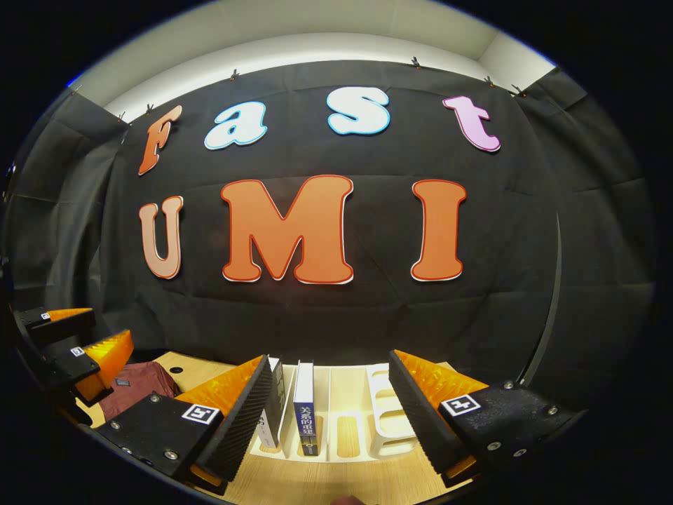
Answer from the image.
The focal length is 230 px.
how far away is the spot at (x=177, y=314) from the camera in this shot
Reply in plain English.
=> It's roughly 61.4 cm from the lens.
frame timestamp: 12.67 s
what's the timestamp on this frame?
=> 12.67 s
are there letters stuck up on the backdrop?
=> Yes, there are.
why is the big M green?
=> It isn't green, it's orange.
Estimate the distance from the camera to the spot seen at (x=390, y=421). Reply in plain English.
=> The depth is 29.8 cm.
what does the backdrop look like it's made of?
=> It looks like black fabric.
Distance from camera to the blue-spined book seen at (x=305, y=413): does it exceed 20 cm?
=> Yes.
